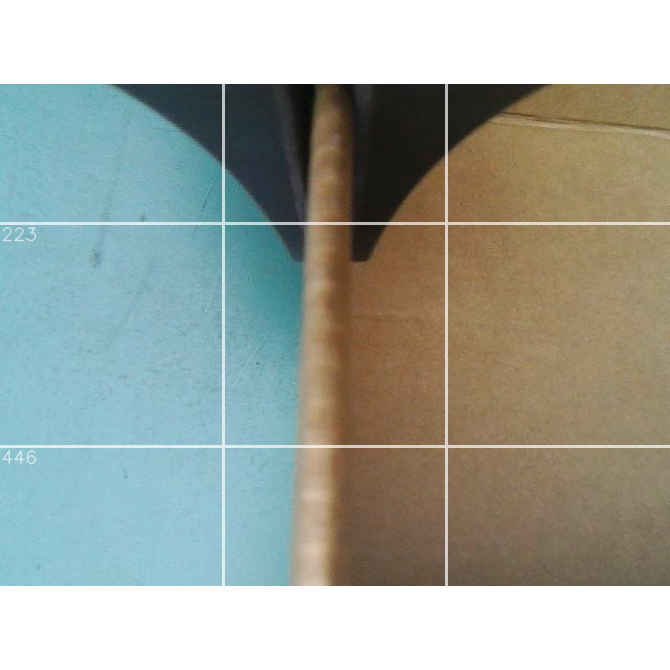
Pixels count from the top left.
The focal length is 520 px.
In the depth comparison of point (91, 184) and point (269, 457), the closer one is point (91, 184).
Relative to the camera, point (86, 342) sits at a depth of 0.334 m.
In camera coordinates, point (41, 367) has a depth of 0.333 m.
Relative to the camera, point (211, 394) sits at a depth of 0.354 m.
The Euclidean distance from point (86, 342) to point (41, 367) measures 0.032 m.
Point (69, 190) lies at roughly 0.314 m from the camera.
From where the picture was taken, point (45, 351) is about 0.331 m away.
